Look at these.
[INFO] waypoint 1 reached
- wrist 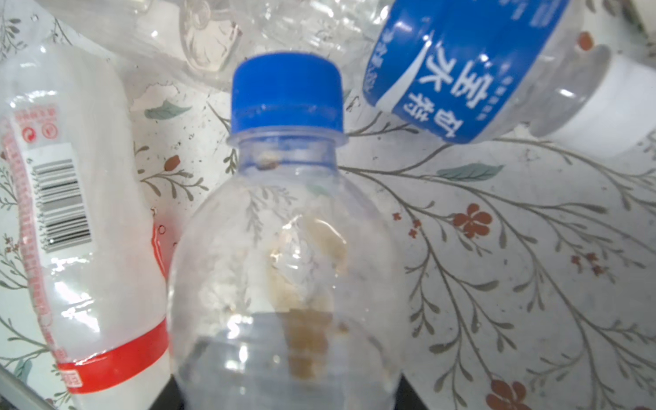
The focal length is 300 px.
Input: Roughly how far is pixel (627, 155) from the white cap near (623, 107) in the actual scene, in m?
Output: I'd say 0.057 m.
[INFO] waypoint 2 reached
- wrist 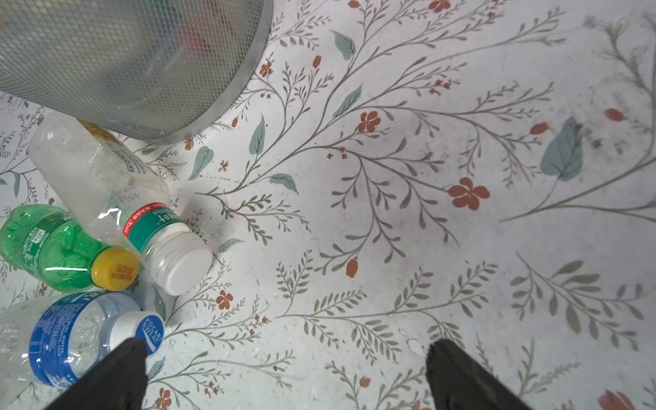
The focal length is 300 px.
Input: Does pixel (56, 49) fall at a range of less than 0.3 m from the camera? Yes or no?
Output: yes
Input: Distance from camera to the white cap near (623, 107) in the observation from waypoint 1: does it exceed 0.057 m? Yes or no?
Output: yes
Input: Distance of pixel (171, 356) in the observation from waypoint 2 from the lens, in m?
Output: Roughly 0.228 m.
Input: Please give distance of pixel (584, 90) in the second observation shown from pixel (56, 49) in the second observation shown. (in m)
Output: approx 0.298 m
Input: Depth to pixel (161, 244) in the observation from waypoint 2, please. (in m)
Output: It's 0.192 m away.
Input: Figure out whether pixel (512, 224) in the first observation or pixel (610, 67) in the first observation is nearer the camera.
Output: It looks like pixel (610, 67) in the first observation is nearer.
